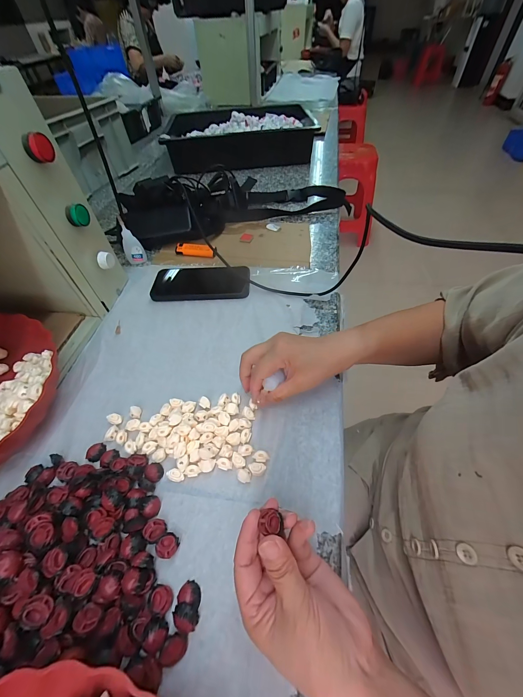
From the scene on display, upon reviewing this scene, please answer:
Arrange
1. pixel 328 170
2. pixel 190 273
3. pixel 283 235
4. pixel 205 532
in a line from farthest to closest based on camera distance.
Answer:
1. pixel 328 170
2. pixel 283 235
3. pixel 190 273
4. pixel 205 532

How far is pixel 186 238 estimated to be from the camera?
0.563 meters

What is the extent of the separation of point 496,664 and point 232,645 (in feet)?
0.562

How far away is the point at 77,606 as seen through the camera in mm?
212

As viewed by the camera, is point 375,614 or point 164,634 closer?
point 164,634

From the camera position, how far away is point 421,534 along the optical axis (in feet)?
0.759

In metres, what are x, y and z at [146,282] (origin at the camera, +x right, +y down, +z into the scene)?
(-0.206, -0.118, 0.486)

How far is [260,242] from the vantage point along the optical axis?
0.563 m

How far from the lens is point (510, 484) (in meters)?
0.175

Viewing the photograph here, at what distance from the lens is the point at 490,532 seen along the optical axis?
0.177 m

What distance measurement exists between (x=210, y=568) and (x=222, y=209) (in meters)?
0.615

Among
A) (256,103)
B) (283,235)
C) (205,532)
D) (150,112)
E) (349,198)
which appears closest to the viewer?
(205,532)

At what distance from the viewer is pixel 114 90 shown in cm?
122.6

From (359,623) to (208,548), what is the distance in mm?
130

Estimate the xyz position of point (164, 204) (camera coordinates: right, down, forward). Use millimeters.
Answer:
(-208, -306, 579)

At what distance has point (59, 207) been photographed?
351 millimetres

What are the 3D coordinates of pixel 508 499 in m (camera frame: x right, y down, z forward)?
(0.158, 0.097, 0.174)

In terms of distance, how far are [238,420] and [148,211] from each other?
0.518m

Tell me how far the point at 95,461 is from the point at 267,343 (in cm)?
23.1

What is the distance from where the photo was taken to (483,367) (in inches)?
8.90

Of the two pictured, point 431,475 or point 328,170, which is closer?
point 431,475

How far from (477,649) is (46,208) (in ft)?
1.829

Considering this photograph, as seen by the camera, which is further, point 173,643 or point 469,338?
point 469,338
